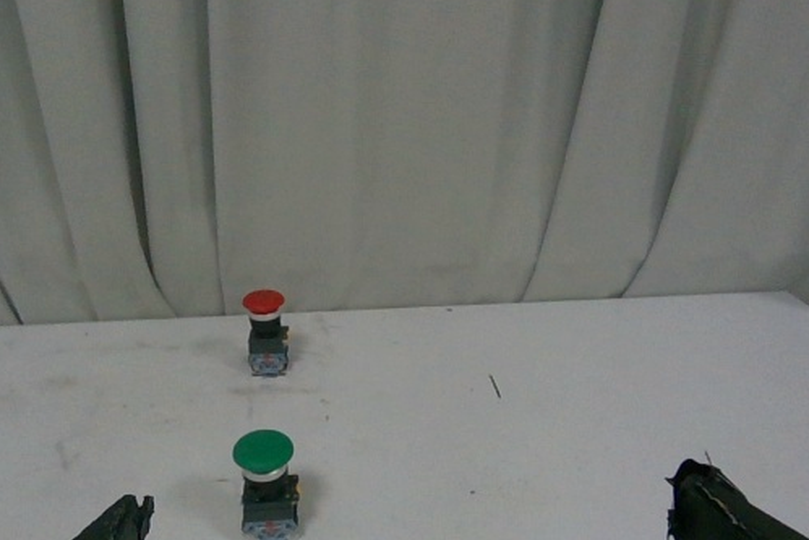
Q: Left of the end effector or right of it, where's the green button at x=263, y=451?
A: left
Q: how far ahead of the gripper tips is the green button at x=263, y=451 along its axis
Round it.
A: 0.25 m
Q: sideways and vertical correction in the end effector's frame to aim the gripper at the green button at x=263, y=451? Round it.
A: left: 0.05 m; down: 0.19 m
